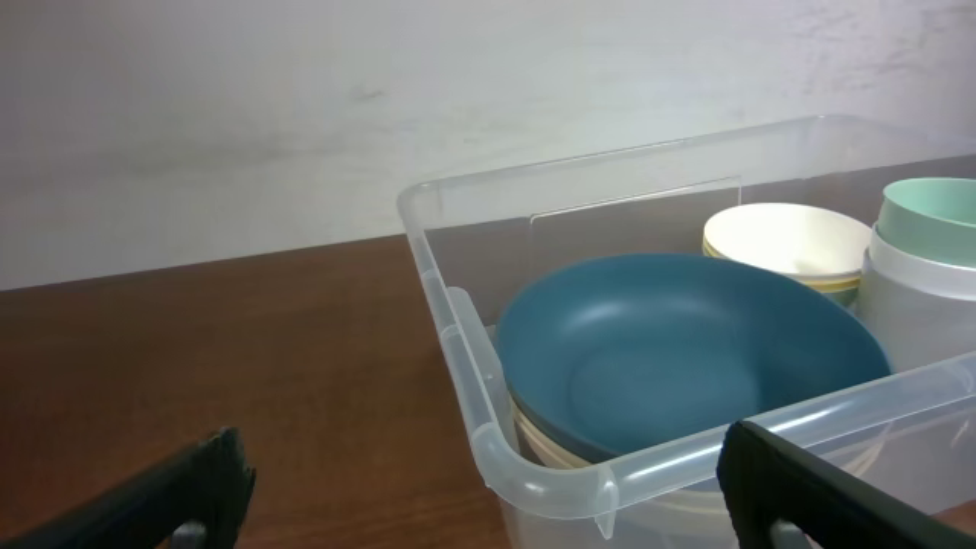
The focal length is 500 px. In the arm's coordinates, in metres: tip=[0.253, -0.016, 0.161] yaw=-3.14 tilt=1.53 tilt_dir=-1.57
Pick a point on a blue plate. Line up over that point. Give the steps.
Blue plate: pixel (688, 349)
Spot straight below the gripper: below the picture
Offset right in the picture ~ 0.123 m
Offset up in the picture ~ 0.202 m
Picture right, in the arm's axes = (cos(yaw), sin(yaw)) = (cos(-3.14), sin(-3.14)) = (-1.000, -0.002)
Picture up, in the arm's axes = (-sin(yaw), cos(yaw)) = (0.002, -1.000)
Move = offset right * picture right + offset up * picture up = 0.123 * (-1.000, -0.002) + 0.202 * (0.002, -1.000) = (-0.123, -0.202) m
Goal = tip + move = (0.253, -0.016) + (-0.123, -0.202) = (0.130, -0.218) m
Length of the move = sqrt((-0.123)**2 + (-0.202)**2) = 0.237 m
Lined up before the move (within 0.02 m)? 0.237 >= 0.02, so no
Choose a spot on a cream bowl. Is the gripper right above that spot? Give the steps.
Cream bowl: pixel (786, 241)
Spot straight below the gripper: below the picture
Offset right in the picture ~ 0.237 m
Offset up in the picture ~ 0.307 m
Picture right, in the arm's axes = (cos(yaw), sin(yaw)) = (cos(-3.14), sin(-3.14)) = (-1.000, -0.002)
Picture up, in the arm's axes = (-sin(yaw), cos(yaw)) = (0.002, -1.000)
Move = offset right * picture right + offset up * picture up = 0.237 * (-1.000, -0.002) + 0.307 * (0.002, -1.000) = (-0.236, -0.307) m
Goal = tip + move = (0.253, -0.016) + (-0.236, -0.307) = (0.017, -0.323) m
Length of the move = sqrt((-0.236)**2 + (-0.307)**2) = 0.387 m
Lined up (within 0.02 m)? 0.387 >= 0.02, so no
